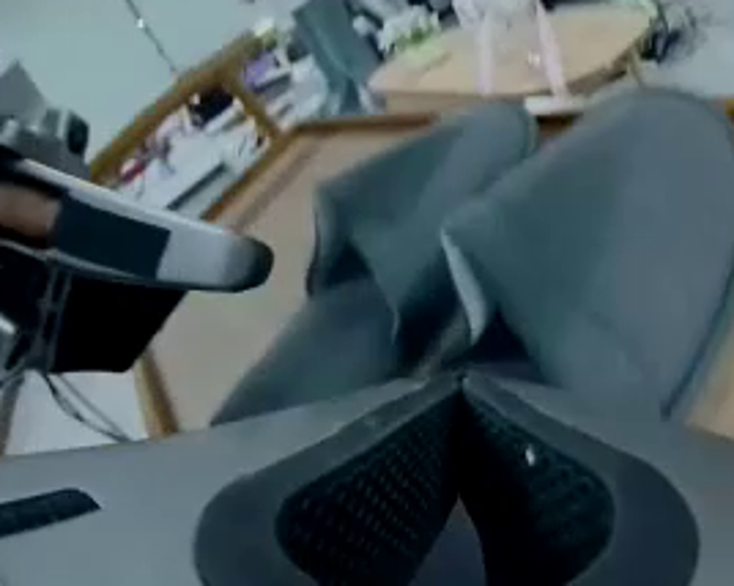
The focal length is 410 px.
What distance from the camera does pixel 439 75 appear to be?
105.0 cm

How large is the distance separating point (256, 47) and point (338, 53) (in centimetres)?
185.8

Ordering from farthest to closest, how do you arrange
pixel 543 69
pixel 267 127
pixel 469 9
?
pixel 469 9 > pixel 543 69 > pixel 267 127

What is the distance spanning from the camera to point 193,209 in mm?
3170

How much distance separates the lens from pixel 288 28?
10.504ft

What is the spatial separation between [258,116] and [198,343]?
0.288 metres

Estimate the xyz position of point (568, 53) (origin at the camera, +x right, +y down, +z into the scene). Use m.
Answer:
(0.438, -0.523, 0.738)

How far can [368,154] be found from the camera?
0.351 meters

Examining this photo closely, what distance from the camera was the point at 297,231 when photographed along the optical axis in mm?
351

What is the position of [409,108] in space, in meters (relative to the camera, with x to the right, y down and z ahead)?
(0.117, -0.563, 1.184)

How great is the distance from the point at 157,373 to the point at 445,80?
980mm

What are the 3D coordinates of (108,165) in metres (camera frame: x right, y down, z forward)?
(-0.277, -0.118, 0.406)

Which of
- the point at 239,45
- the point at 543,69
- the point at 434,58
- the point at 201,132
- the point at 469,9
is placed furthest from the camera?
the point at 201,132

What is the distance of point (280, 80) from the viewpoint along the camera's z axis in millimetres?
2976

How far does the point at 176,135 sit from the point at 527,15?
2945 millimetres

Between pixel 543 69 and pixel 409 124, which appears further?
pixel 543 69

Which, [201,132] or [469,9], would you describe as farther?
[201,132]

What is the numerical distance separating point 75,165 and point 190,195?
10.990 ft

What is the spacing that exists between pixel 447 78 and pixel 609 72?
459 mm

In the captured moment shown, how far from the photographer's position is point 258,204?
43.2 cm

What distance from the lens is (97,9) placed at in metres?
2.522

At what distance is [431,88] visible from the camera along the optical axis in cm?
101.0
